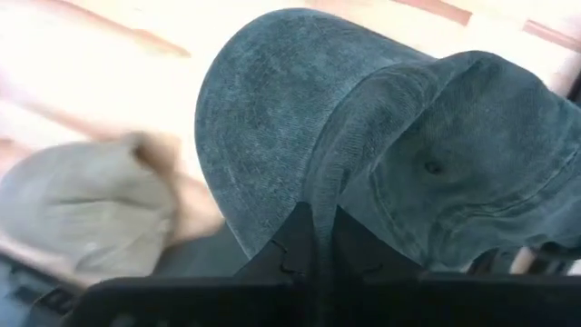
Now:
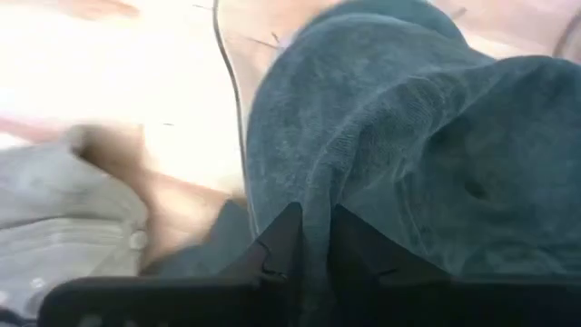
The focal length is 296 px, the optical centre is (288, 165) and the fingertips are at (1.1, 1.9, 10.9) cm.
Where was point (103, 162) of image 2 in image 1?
[146, 162]
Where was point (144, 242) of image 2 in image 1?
[169, 227]
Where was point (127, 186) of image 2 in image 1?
[162, 183]
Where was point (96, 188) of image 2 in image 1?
[141, 181]
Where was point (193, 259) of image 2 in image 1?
[205, 245]
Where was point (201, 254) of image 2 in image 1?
[212, 243]
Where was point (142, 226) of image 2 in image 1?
[169, 215]
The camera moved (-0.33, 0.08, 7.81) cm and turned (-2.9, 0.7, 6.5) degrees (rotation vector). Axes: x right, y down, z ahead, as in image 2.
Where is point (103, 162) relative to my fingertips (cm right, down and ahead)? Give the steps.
Same point in image 1: (146, 162)
Lens distortion: small
Corrected for the turn = (146, 162) rotated by (2.9, -0.7, -6.5) degrees = (141, 163)
Parallax in x = 141 − 103 = 38 px
Pixels from centre = 141 − 288 = -147 px
Depth = (focal length × move right − pixels from centre × move ahead) / parallax = (296 × (-0.33) − (-147) × 7.81) / 38 = (-97.68 − (-1148.07)) / 38 = 1050.39 / 38 = 27.6 cm
Right of the camera ≈ -17.4 cm
Down from the camera ≈ -0.3 cm
Offset = (right, down, depth) − fingertips = (-17.4, -0.3, 27.6) − (1.1, 1.9, 10.9) = (-18.5, -2.2, 16.7) cm
Between the fingers? no
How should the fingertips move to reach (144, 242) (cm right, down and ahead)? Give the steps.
Same point in image 1: (169, 227)
Lens distortion: small
Corrected for the turn = (169, 227) rotated by (2.9, -0.7, -6.5) degrees = (173, 225)
Parallax in x = 173 − 144 = 29 px
Pixels from centre = 173 − 288 = -115 px
Depth = (focal length × move right − pixels from centre × move ahead) / parallax = (296 × (-0.33) − (-115) × 7.81) / 29 = (-97.68 − (-898.15)) / 29 = 800.47 / 29 = 27.6 cm
Right of the camera = (x − centre x) × depth / focal length = (144 − 288) × 27.6 / 296 = -13.4 cm
Down from the camera = (y − centre y) × depth / focal length = (242 − 165) × 27.6 / 296 = 7.2 cm
Offset = (right, down, depth) − fingertips = (-13.4, 7.2, 27.6) − (1.1, 1.9, 10.9) = (-14.5, 5.3, 16.7) cm
Between the fingers? no
